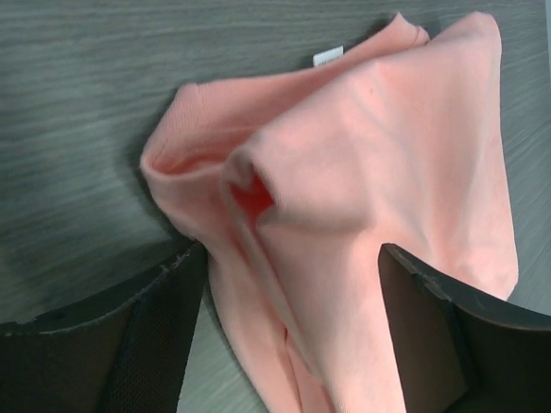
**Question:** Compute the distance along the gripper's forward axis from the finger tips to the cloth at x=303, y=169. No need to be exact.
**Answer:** 2 cm forward.

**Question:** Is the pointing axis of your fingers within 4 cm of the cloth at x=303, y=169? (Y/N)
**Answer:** Y.

